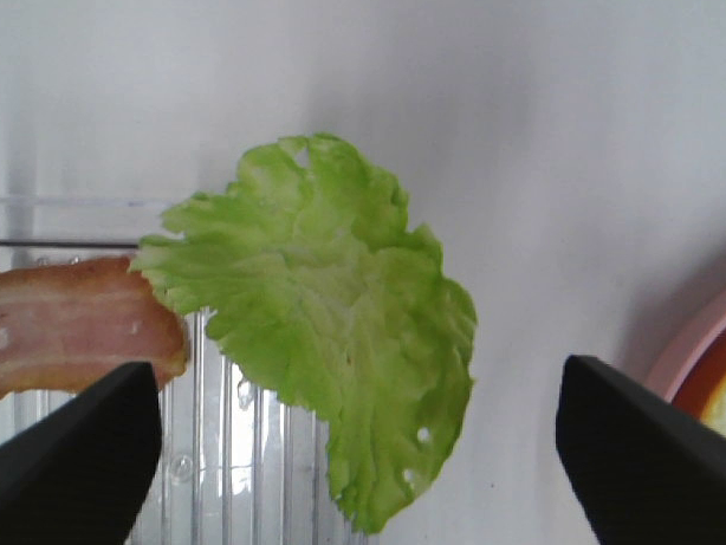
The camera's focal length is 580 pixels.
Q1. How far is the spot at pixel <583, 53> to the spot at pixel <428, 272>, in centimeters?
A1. about 12.8 centimeters

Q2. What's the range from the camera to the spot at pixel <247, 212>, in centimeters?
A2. about 14.5 centimeters

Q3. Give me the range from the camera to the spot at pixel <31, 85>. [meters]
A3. about 0.202 meters

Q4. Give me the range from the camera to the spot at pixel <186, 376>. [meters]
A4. about 0.216 meters

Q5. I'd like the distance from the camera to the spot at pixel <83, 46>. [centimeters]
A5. about 20.1 centimeters

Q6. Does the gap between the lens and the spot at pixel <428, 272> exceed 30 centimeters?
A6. no

